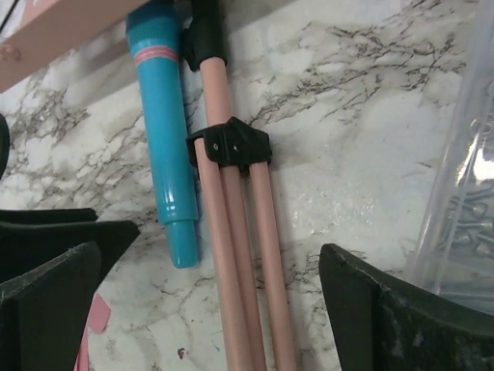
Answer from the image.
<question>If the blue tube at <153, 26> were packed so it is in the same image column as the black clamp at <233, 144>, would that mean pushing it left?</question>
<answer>no</answer>
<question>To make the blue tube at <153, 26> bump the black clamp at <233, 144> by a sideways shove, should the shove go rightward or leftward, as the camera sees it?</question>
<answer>rightward</answer>
